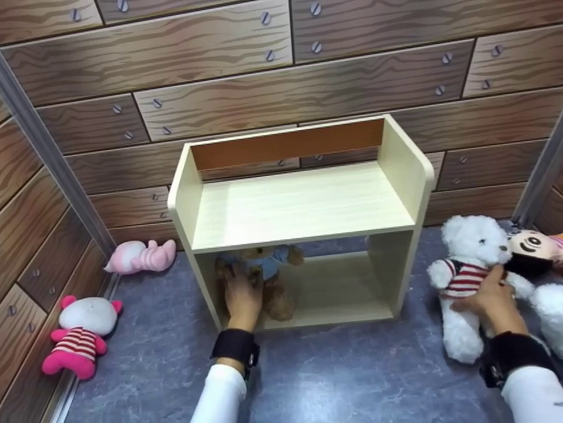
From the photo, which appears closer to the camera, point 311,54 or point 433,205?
point 311,54

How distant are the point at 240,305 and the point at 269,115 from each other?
0.418 m

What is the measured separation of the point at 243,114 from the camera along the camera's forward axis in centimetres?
71.4

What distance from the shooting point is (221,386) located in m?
0.518

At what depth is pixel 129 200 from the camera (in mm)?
836

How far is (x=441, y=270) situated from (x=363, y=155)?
11.79 inches

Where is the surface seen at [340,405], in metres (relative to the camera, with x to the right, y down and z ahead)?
(0.108, 0.364, 0.621)

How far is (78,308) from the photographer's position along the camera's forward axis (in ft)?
2.384

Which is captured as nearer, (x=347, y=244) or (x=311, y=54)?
(x=311, y=54)

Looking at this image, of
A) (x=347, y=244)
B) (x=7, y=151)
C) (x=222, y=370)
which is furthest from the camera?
(x=347, y=244)

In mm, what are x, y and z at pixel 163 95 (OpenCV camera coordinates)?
(-258, -254, 667)

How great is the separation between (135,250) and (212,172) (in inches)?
12.86

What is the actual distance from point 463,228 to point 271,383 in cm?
51.3

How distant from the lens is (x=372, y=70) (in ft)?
2.208

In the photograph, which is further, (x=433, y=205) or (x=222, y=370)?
(x=433, y=205)

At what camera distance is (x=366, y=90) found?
0.696 m

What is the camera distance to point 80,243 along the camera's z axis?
82.9 centimetres

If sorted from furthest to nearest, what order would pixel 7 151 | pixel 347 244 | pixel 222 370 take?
pixel 347 244 > pixel 7 151 > pixel 222 370

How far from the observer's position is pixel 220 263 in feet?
2.357

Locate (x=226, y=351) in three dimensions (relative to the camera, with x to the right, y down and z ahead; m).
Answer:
(-0.098, 0.248, 0.563)

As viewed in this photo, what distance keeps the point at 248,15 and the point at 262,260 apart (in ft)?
1.641

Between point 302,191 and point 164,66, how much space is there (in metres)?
0.381

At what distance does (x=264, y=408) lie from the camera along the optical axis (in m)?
0.621
